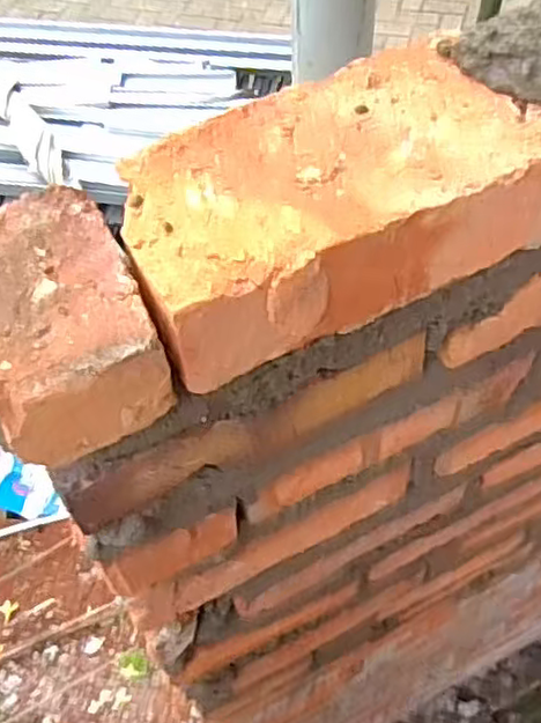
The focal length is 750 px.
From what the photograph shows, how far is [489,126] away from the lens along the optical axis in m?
0.252

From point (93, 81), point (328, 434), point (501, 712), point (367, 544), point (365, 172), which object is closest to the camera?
point (365, 172)

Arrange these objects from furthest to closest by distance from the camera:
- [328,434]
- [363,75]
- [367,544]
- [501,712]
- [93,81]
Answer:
[93,81], [501,712], [367,544], [328,434], [363,75]

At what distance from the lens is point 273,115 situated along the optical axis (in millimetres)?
260

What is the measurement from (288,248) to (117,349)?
5.8 cm

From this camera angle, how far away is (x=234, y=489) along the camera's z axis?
0.317 meters

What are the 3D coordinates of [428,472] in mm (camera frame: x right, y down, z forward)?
(85, 59, 419)

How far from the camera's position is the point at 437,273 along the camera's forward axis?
258 millimetres

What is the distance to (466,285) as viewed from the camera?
275 millimetres

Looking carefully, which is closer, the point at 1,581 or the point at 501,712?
the point at 501,712

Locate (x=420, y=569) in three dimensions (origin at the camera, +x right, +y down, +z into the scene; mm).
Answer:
(105, 146, 555)

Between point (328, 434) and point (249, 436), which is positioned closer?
point (249, 436)

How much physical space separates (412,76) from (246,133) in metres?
0.066

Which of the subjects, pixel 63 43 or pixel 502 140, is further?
pixel 63 43

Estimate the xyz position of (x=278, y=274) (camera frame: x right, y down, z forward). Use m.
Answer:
(0.002, -0.025, 0.218)

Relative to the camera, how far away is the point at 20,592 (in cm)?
204.1

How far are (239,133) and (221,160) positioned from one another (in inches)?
0.56

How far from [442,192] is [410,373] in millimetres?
96

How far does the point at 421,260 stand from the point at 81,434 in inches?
4.81

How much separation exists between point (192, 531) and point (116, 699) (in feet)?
5.496

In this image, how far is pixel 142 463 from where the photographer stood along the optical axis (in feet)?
0.883

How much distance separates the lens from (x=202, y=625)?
43.9 centimetres

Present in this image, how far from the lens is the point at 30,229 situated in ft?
0.766
